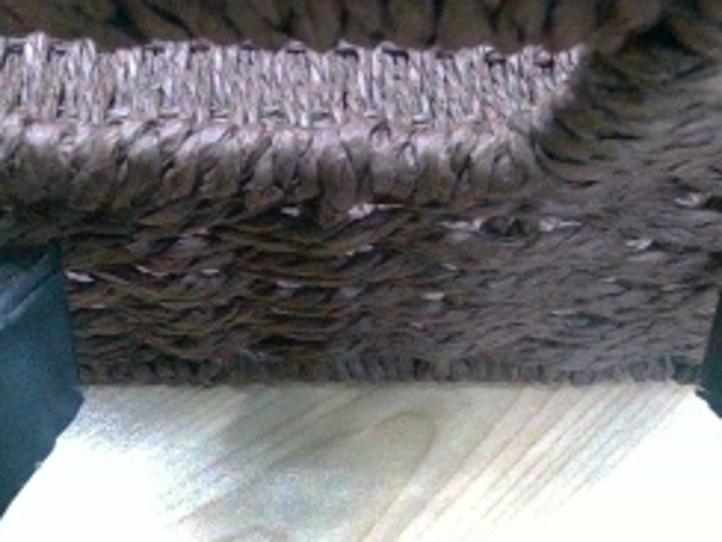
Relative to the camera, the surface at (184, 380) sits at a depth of 0.13 meters.
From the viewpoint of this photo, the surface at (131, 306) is 0.09 meters away.
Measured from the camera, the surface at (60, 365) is 0.08 meters away.
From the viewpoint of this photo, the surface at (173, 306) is 0.09 meters away.
